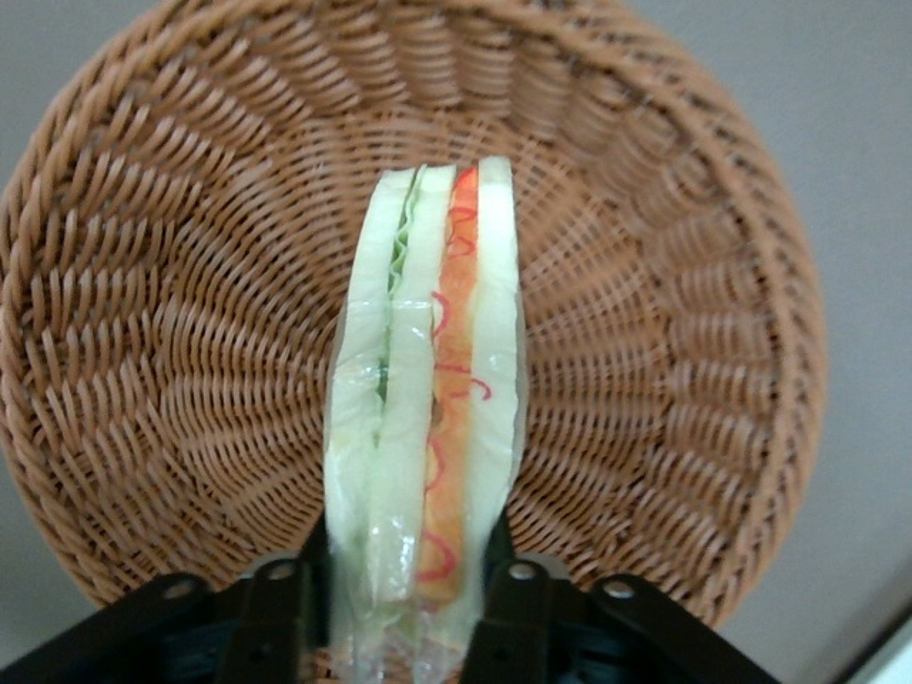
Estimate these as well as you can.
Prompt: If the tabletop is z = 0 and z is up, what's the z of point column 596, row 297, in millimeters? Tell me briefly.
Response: Measured up from the tabletop, point column 596, row 297 is at 15 mm.

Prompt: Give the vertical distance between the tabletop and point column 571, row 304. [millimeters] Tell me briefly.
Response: Relative to the tabletop, the height of point column 571, row 304 is 16 mm.

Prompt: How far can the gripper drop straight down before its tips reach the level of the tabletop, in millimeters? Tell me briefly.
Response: The tool tip's height over the tabletop is 89 mm.

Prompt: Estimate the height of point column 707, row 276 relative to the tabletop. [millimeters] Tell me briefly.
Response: Point column 707, row 276 is 37 mm above the tabletop.

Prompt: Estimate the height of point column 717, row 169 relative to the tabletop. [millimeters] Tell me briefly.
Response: Point column 717, row 169 is 58 mm above the tabletop.

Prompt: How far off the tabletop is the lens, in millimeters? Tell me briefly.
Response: The lens's height over the tabletop is 235 mm.

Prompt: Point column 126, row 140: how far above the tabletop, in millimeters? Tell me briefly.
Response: Measured up from the tabletop, point column 126, row 140 is at 44 mm.

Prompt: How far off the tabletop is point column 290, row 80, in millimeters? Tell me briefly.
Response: Point column 290, row 80 is 30 mm above the tabletop.

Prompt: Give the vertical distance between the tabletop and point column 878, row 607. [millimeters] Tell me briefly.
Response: Relative to the tabletop, the height of point column 878, row 607 is 0 mm.

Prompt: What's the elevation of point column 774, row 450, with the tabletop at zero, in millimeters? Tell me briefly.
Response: Relative to the tabletop, the height of point column 774, row 450 is 59 mm.

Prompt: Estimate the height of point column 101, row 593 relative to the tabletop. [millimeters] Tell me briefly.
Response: Measured up from the tabletop, point column 101, row 593 is at 53 mm.

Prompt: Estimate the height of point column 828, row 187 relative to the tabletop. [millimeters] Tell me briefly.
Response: Point column 828, row 187 is 0 mm above the tabletop.

